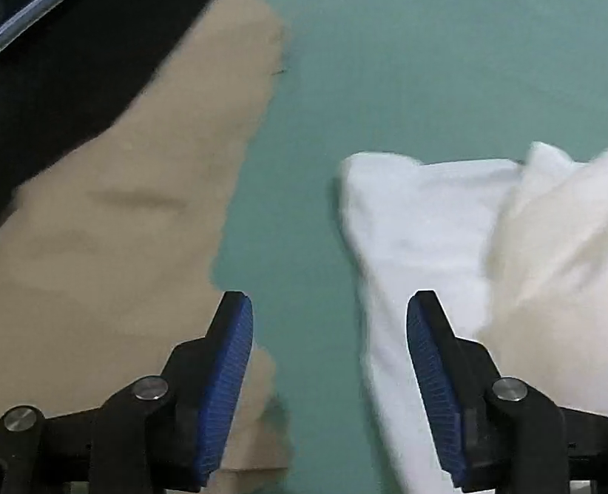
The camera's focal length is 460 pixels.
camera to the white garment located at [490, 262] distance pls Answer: 25.8 centimeters.
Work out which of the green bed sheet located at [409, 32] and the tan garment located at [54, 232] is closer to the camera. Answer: The tan garment.
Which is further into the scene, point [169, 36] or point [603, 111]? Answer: Point [603, 111].
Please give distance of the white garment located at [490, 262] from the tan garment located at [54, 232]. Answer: 23.0 centimeters.
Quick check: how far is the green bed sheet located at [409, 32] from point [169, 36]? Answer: 25.9 centimeters.
